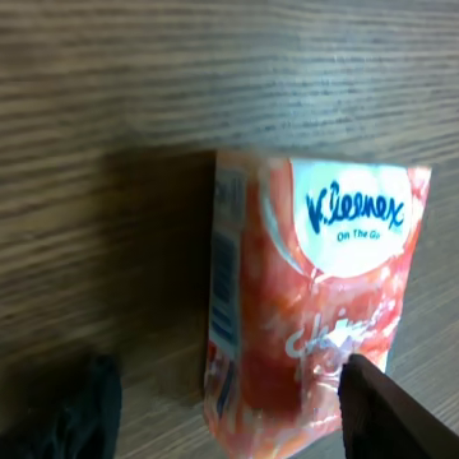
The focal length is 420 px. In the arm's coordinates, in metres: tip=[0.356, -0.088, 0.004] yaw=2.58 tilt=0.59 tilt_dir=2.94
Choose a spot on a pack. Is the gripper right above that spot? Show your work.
Pack: pixel (315, 320)
Going straight down, the gripper lands at: (228, 377)
Error right in the image ≈ 0.017 m
Error up in the image ≈ 0.014 m
Image right, in the arm's axes = (cos(yaw), sin(yaw)) = (cos(2.58), sin(2.58)) = (-0.846, 0.533)
Image up, in the arm's axes = (-sin(yaw), cos(yaw)) = (-0.533, -0.846)
Move = error right × image right + error up × image up = 0.017 × (-0.846, 0.533) + 0.014 × (-0.533, -0.846) = (-0.022, -0.003) m
New position = tip + move = (0.356, -0.088) + (-0.022, -0.003) = (0.334, -0.091) m
Length of the move = √((-0.022)² + (-0.003)²) = 0.022 m
Lined up (within 0.02 m)? 0.022 ≥ 0.02, so no
